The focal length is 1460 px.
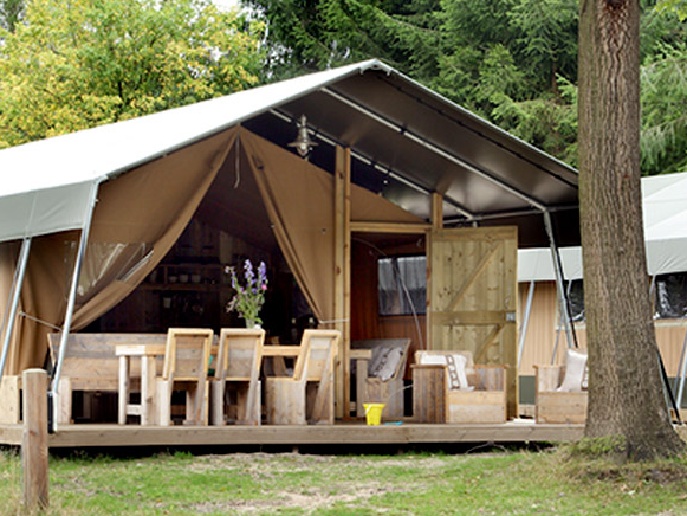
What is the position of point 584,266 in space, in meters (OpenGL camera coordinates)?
(1.73, -0.06, -10.46)

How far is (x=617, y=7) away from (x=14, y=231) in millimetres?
5446

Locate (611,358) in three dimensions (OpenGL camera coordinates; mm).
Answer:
(1867, -695, -10143)

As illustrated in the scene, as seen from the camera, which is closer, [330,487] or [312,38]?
[330,487]

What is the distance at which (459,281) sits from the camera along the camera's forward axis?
14835 mm

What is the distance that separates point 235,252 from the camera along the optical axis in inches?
668

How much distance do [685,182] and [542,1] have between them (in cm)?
1076

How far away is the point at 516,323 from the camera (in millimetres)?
14395

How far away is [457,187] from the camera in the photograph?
51.2 feet

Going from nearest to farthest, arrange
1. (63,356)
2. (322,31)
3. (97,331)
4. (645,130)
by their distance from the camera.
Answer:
1. (63,356)
2. (97,331)
3. (645,130)
4. (322,31)

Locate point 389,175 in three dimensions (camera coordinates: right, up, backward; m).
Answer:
(0.49, 0.87, -15.58)

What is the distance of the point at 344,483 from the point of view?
10464 millimetres

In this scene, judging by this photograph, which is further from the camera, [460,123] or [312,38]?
[312,38]

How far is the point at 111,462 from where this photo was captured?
11.7 m

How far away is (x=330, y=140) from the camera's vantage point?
1485 centimetres

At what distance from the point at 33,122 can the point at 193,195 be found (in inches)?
735

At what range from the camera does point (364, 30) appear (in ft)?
110

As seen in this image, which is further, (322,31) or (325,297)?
(322,31)

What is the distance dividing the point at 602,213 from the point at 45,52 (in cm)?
2303

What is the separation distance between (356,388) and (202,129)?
3.84 metres

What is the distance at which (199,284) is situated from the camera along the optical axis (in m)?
16.8

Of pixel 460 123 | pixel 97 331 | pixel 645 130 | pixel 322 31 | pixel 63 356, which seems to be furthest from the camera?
pixel 322 31

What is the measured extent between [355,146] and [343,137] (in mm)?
318
